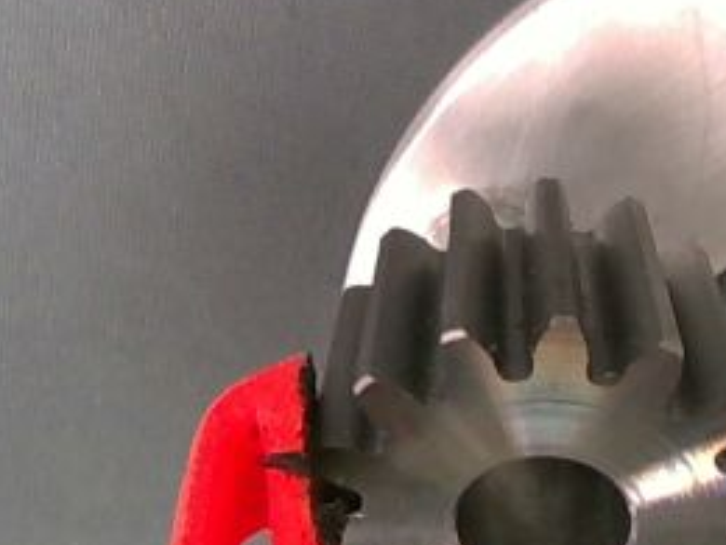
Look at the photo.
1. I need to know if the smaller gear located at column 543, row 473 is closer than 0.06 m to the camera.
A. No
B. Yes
A
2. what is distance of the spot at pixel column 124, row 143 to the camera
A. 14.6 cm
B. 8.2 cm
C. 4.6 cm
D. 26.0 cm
A
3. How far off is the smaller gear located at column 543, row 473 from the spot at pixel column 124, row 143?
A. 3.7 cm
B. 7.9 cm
B
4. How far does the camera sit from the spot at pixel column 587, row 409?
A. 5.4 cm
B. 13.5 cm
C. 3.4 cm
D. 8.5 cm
D
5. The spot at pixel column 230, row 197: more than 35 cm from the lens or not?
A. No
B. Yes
A
